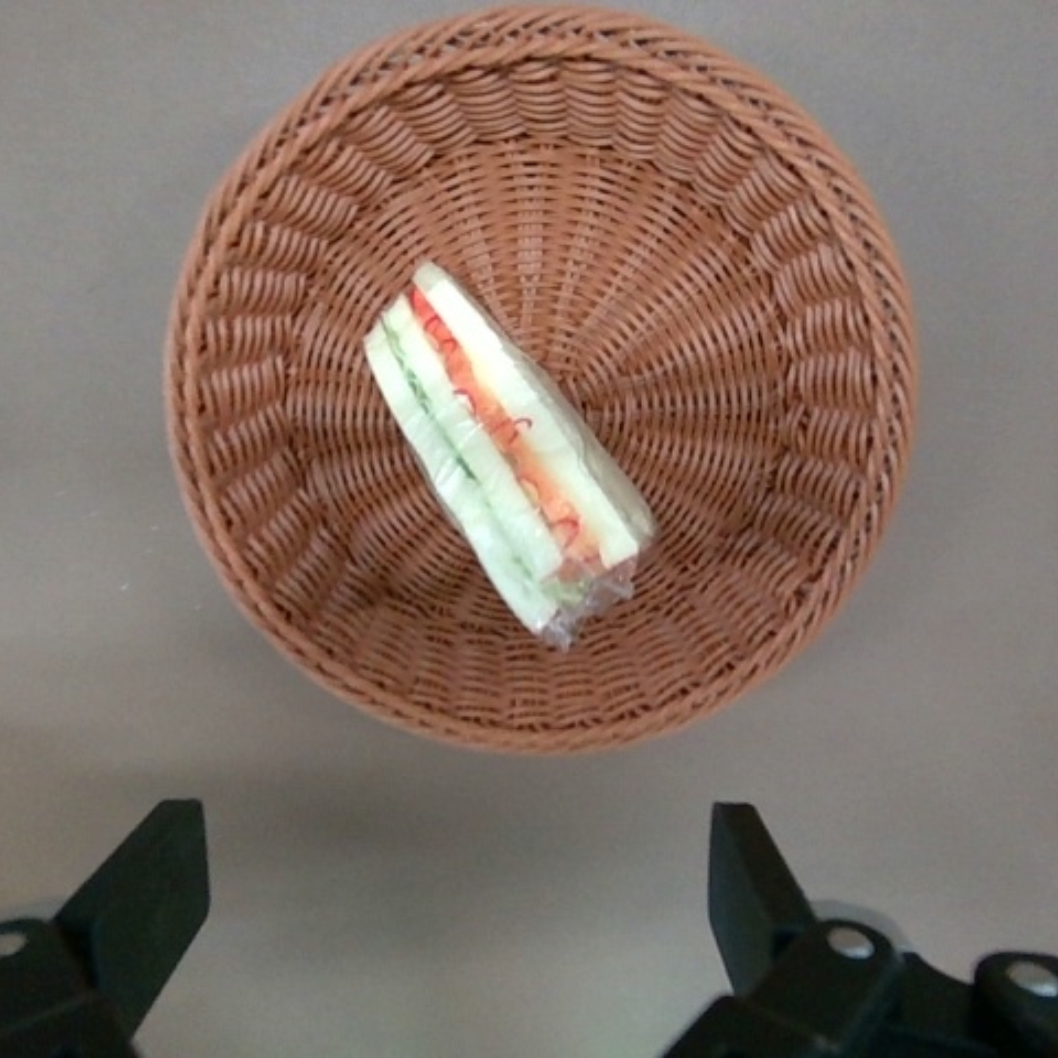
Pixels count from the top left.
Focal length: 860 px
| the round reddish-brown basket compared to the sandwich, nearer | the sandwich |
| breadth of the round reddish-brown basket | 11.4 inches |
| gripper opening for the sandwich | 2.2 inches |
